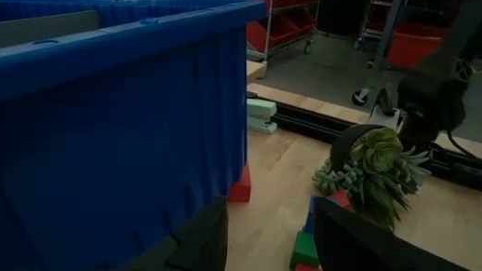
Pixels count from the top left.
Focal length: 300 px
From the hand's current position, the small toy plant is to the right.
To center the blue bin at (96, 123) on the tool axis, the gripper moves 8.9 cm to the left and 1.9 cm up.
The blue bin has a depth from the camera of 15.7 cm.
